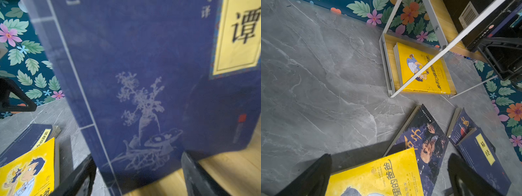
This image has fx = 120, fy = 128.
Suppose you drive the end effector forward by 10 in. Would you still come up short of the black book @ (466, 12)? Write 1 for yes and 0 for no.
0

The black book @ (466, 12) is to the right of the end effector, true? Write 1 for yes and 0 for no.
1

